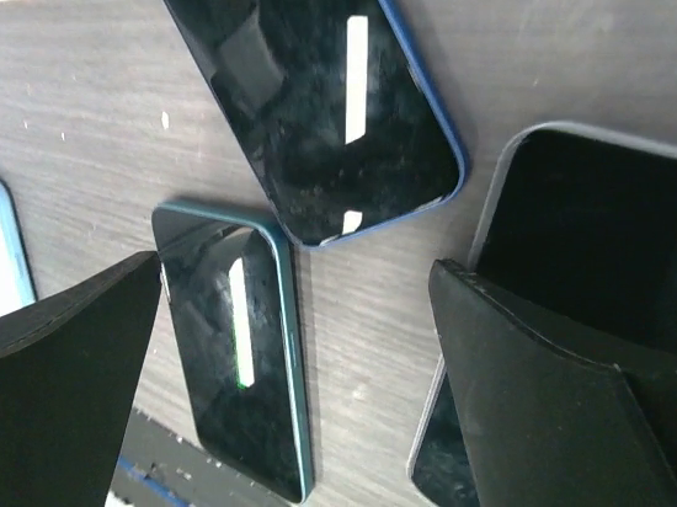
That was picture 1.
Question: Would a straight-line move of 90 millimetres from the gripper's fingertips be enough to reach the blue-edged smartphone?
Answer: Yes

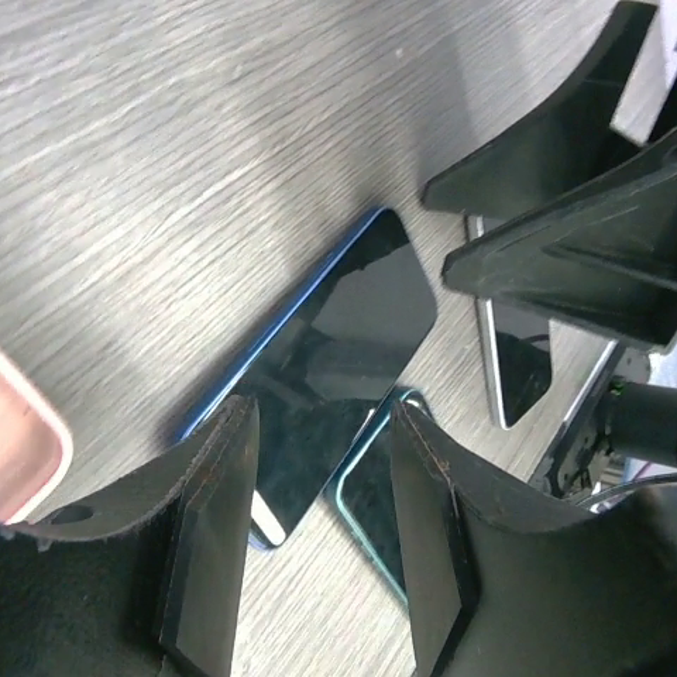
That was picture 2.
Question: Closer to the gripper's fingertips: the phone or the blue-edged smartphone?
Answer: The phone

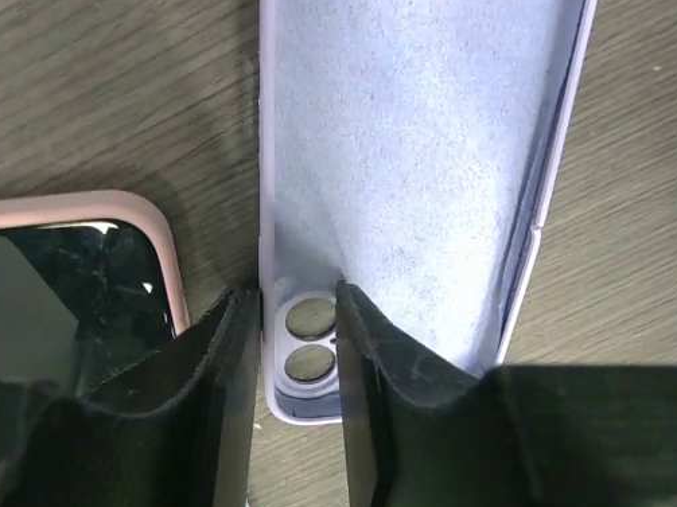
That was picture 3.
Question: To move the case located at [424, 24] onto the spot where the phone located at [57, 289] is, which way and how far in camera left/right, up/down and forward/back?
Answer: 90 millimetres left, then 63 millimetres down, then 6 millimetres forward

